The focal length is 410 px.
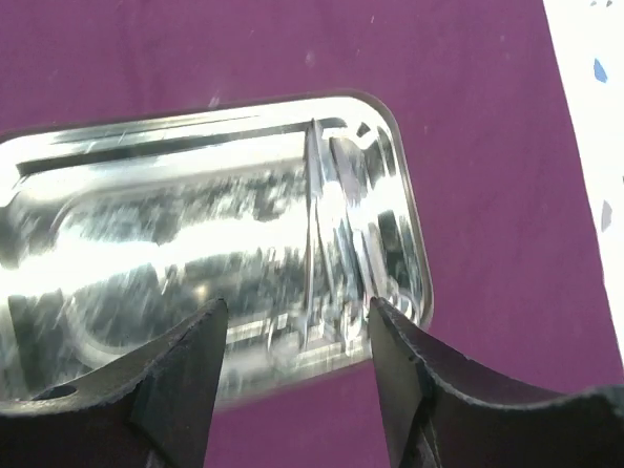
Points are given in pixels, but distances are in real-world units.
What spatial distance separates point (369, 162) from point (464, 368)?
197mm

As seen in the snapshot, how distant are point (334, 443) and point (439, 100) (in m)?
0.236

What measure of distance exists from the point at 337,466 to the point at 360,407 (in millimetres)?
37

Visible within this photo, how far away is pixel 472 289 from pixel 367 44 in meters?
0.180

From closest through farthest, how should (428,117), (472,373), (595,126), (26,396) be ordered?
(472,373)
(26,396)
(428,117)
(595,126)

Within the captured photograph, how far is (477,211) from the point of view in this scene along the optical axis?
283 millimetres

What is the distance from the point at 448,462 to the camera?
6.4cm

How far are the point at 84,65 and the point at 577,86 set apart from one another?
34.5cm

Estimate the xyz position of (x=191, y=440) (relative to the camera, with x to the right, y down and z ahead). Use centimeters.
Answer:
(-3.0, 5.2, 10.3)

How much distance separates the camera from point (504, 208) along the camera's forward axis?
288 millimetres

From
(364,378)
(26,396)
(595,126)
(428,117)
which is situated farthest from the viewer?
(595,126)

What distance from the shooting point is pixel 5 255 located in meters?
0.214

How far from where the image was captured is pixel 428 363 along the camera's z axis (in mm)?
85

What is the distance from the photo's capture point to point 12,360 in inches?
8.31

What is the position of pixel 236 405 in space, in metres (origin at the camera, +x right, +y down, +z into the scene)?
(-0.043, 0.099, 0.236)

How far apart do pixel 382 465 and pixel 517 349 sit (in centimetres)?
12.2

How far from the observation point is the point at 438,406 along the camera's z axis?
68 millimetres

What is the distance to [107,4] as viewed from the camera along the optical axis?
0.770ft

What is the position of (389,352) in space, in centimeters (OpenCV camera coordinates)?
(2.1, 3.2, 10.9)

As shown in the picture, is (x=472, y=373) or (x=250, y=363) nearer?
(x=472, y=373)

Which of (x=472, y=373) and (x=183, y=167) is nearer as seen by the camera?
(x=472, y=373)

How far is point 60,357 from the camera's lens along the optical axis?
21.6 centimetres

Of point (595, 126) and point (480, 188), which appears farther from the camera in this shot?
point (595, 126)
